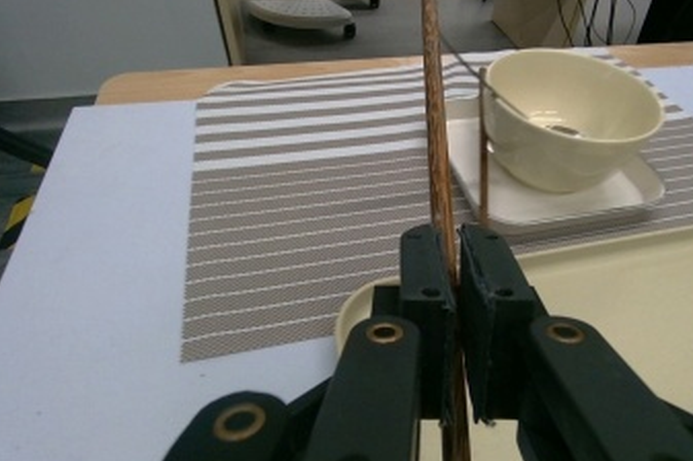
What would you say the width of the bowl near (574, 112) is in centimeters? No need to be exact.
11 centimeters
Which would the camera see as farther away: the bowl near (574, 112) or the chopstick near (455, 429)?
the bowl
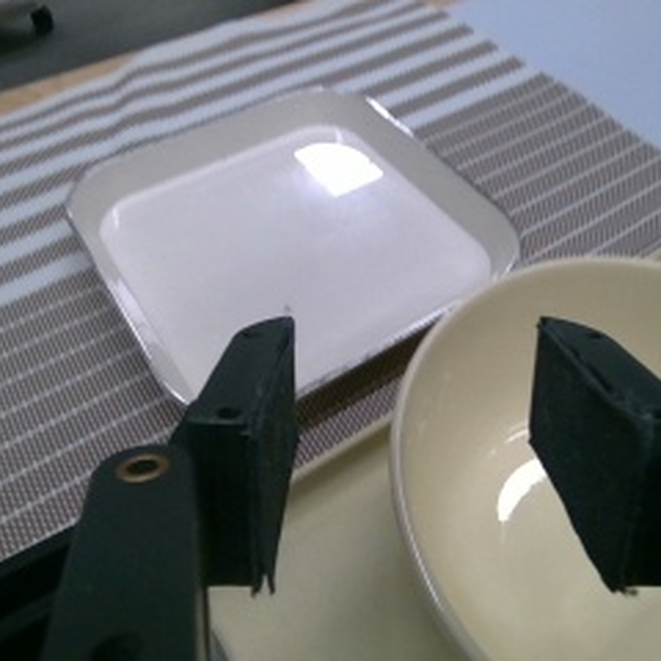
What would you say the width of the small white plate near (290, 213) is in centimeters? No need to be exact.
15 centimeters
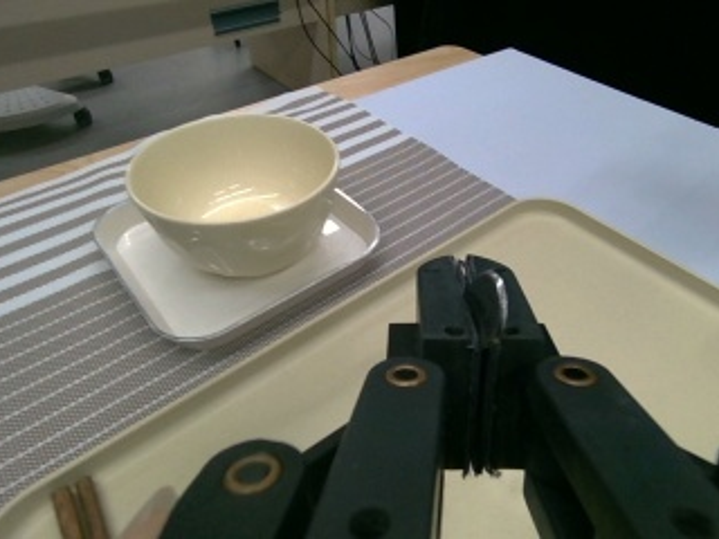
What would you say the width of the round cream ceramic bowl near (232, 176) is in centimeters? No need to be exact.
11 centimeters
